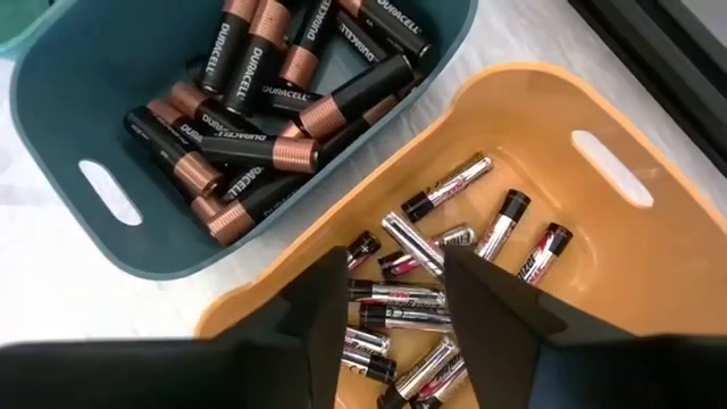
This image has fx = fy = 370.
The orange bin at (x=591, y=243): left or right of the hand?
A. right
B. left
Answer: A. right
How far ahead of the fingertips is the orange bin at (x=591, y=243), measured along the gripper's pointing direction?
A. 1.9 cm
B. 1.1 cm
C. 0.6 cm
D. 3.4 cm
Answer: D. 3.4 cm
